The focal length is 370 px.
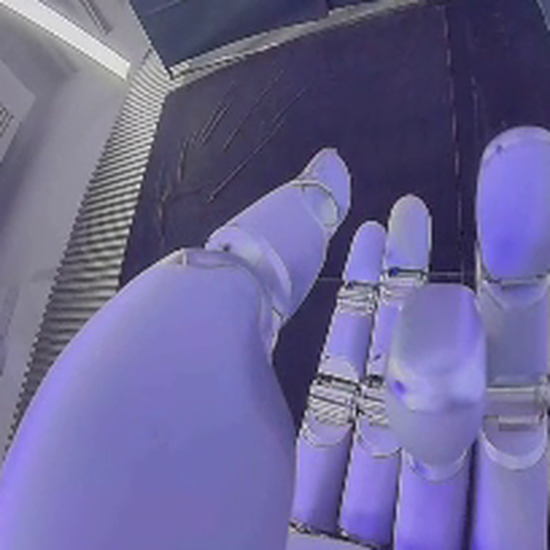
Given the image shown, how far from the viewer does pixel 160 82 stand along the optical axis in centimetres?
160.8

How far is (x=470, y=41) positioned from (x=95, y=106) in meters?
1.835

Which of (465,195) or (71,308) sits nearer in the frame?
(465,195)

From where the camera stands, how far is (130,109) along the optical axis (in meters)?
1.648

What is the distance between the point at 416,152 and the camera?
0.810m

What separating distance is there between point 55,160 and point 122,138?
0.480 metres

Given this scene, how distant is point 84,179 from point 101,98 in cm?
55.6

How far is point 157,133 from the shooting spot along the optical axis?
140.4cm

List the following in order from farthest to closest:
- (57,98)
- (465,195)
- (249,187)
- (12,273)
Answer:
(57,98)
(12,273)
(249,187)
(465,195)

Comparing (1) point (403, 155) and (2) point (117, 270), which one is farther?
(2) point (117, 270)

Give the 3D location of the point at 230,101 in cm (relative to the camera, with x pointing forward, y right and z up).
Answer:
(124.1, -15.4, 49.2)

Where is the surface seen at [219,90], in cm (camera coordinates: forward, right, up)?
(130.7, -20.3, 55.5)

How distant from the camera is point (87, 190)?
1.519 m

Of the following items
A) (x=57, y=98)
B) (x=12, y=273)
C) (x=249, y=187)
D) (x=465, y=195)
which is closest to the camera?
(x=465, y=195)

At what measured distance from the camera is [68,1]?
2006 millimetres

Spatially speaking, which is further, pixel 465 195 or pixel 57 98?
pixel 57 98

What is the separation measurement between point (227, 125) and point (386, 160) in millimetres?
575

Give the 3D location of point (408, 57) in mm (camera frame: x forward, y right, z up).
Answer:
(943, 375, 497)

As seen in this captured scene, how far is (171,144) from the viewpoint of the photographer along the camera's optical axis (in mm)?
1317

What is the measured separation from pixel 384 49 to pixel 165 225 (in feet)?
2.603

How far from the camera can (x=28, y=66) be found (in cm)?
176.6

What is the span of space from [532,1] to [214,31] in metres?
1.089

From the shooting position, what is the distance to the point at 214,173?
111.4cm
